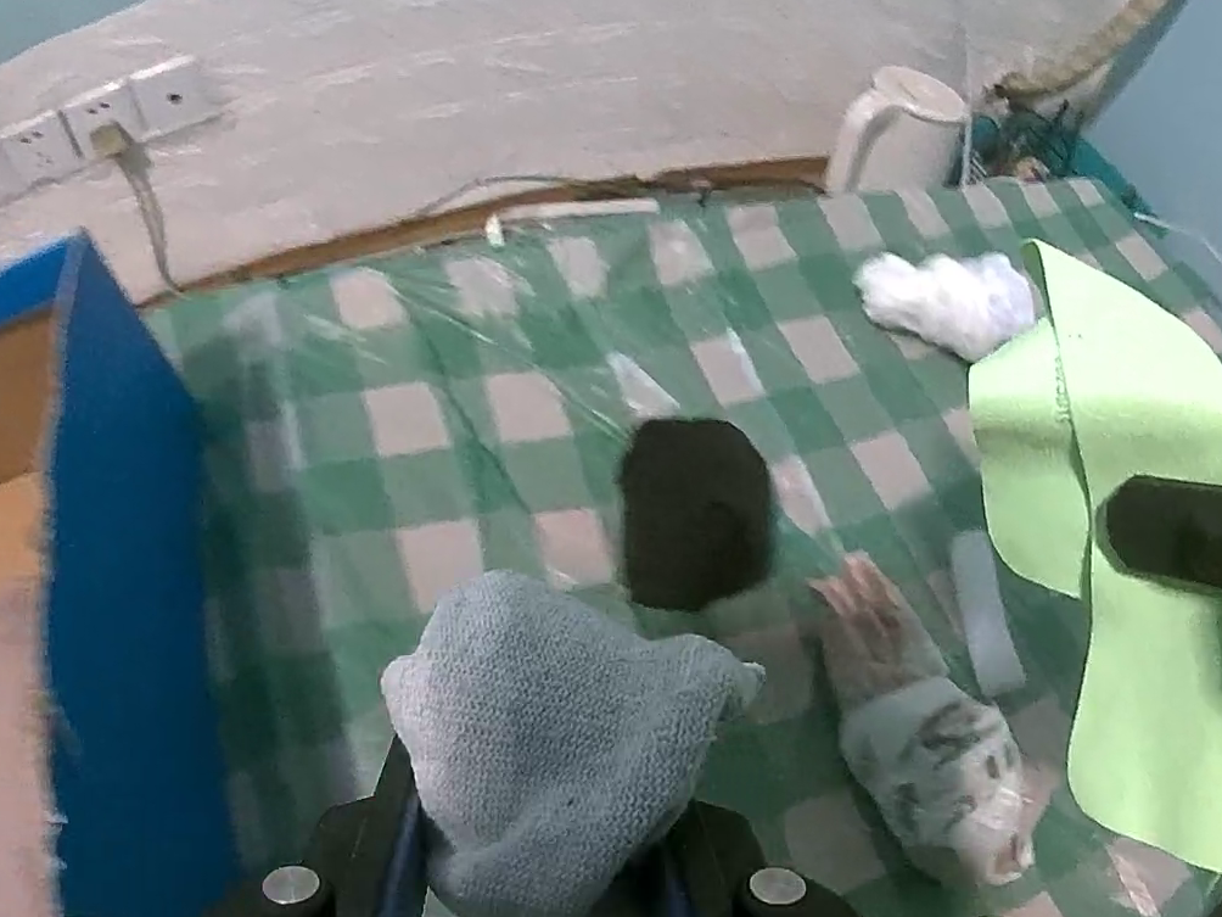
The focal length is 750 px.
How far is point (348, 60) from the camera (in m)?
0.663
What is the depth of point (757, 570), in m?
0.258
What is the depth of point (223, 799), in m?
0.231
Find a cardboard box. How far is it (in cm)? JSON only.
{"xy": [21, 430], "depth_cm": 28.6}
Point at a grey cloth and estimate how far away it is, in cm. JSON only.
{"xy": [555, 732], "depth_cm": 9.4}
